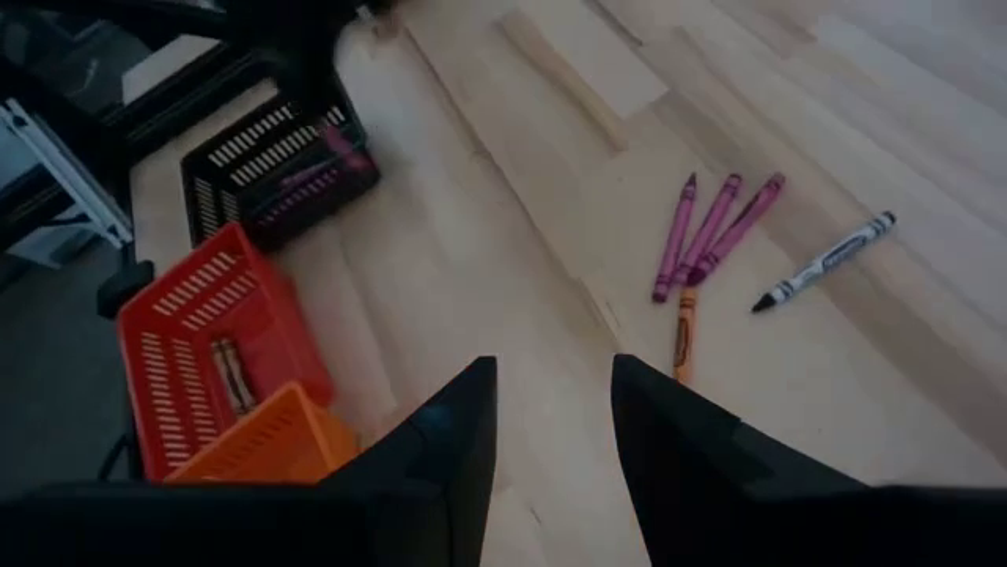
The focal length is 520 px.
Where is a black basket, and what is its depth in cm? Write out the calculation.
Position in the image: (239, 170)
Endpoints: (191, 227), (358, 120)
Size in the image = √((358 - 191)² + (227 - 120)²) = 198 px
Physical size ≈ 16.6 cm
Distance = focal length · physical size / size in the image = 520 · 16.6 / 198 = 43.6 cm
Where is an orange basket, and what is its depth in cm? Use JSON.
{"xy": [288, 443], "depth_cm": 32.0}
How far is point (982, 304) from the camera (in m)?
0.257
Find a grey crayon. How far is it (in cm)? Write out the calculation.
Position in the image: (875, 229)
Endpoints: (753, 312), (894, 216)
Size in the image = √((894 - 753)² + (312 - 216)²) = 171 px
Physical size ≈ 9.6 cm
Distance = focal length · physical size / size in the image = 520 · 9.6 / 171 = 29.2 cm
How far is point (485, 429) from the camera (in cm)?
8.4
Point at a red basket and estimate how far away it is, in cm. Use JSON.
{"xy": [222, 296], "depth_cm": 40.0}
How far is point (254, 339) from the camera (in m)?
0.393
